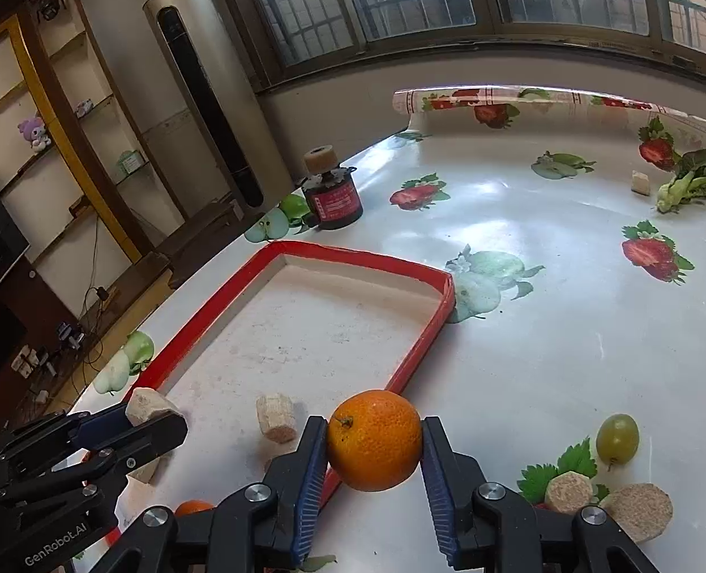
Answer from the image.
Question: If you stretched a string from pixel (539,429) straight to pixel (326,41), how long would it be? [centimeters]
Answer: The distance separating pixel (539,429) and pixel (326,41) is roughly 210 cm.

Question: dist pixel (601,190) to pixel (398,88)? [centimeters]
Answer: From pixel (601,190) to pixel (398,88) it is 130 cm.

Question: please estimate depth for pixel (508,514)
[centimeters]
Answer: Pixel (508,514) is at a depth of 6 cm.

Question: Is the distance from the camera to pixel (601,190) smaller than the distance from the camera to pixel (539,429)?
Answer: No.

Question: For pixel (326,41) and pixel (398,88), whose distance to the camera is larger?
Answer: Of pixel (326,41) and pixel (398,88), the camera is farther from pixel (326,41).

Question: Camera distance of pixel (319,97)? [centimeters]
Answer: The estimated depth of pixel (319,97) from the camera is 167 cm.

Question: Along the viewing direction, how far away is pixel (401,118)? [centimeters]
Answer: Along the camera's viewing axis, pixel (401,118) is 147 cm out.

